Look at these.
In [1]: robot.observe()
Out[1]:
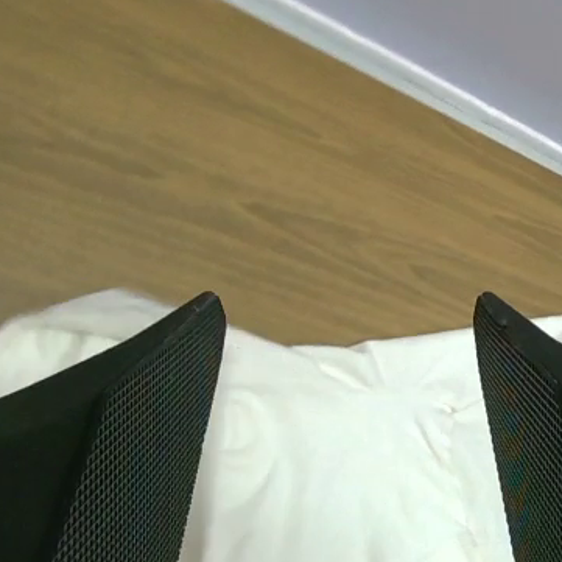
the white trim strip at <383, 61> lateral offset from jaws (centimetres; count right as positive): 1.6
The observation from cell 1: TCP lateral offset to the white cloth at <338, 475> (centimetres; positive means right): -1.2
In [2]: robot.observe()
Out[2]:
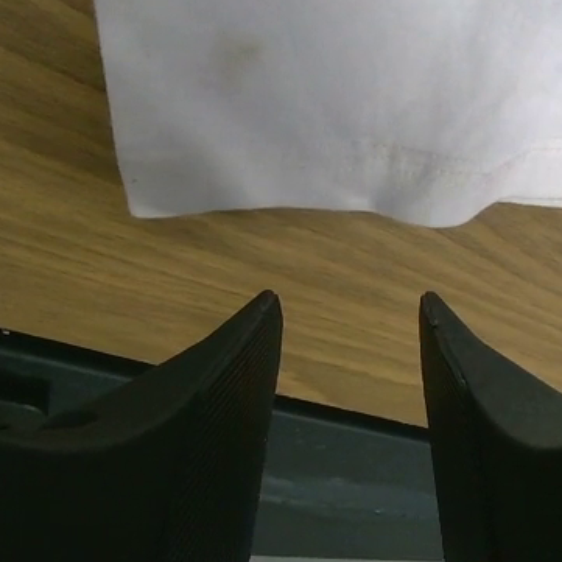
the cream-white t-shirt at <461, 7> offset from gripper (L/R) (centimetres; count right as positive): 2.6
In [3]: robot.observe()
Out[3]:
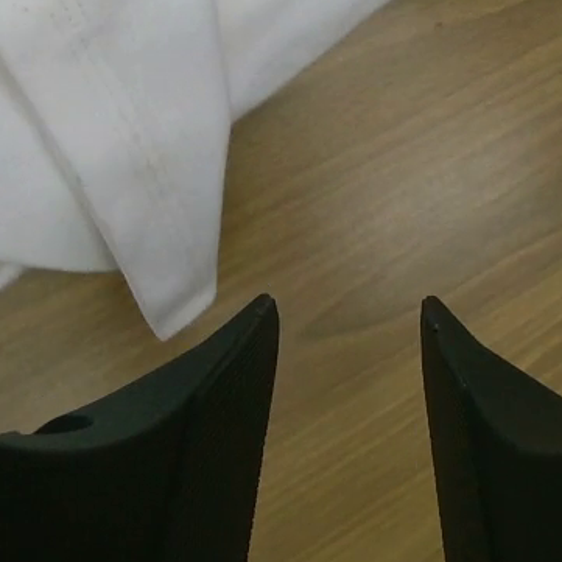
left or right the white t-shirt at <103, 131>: left
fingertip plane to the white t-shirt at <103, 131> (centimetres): 5.6
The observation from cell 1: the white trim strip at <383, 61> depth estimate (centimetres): 48.4
